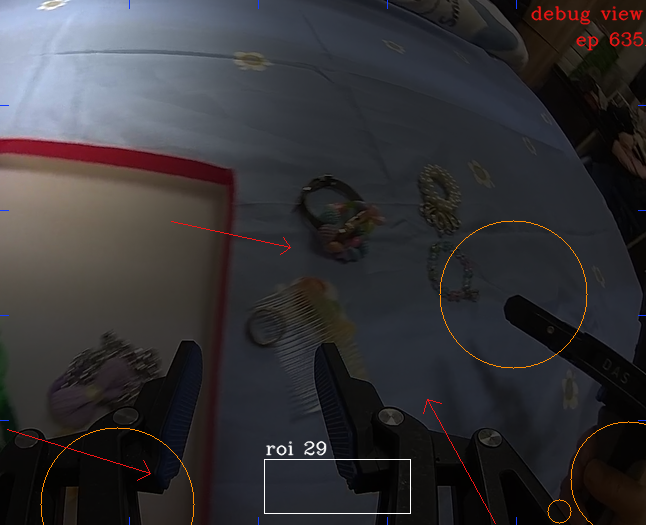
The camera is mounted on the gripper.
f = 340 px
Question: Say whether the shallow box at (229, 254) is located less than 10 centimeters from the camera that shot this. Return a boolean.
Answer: False

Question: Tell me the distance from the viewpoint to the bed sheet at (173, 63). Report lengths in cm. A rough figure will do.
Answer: 30

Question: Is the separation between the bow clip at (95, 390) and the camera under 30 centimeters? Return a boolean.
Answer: True

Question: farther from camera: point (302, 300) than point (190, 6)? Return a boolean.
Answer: False

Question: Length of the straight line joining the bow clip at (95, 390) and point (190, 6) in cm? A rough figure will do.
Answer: 51

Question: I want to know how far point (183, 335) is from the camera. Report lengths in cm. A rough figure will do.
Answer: 19

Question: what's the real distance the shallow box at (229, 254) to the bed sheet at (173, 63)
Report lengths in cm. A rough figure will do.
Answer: 26

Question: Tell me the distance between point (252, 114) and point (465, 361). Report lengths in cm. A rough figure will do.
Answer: 30

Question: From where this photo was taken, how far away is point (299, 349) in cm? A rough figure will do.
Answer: 21

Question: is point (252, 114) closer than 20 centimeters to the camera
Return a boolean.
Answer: False

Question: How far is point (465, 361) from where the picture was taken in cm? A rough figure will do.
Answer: 27

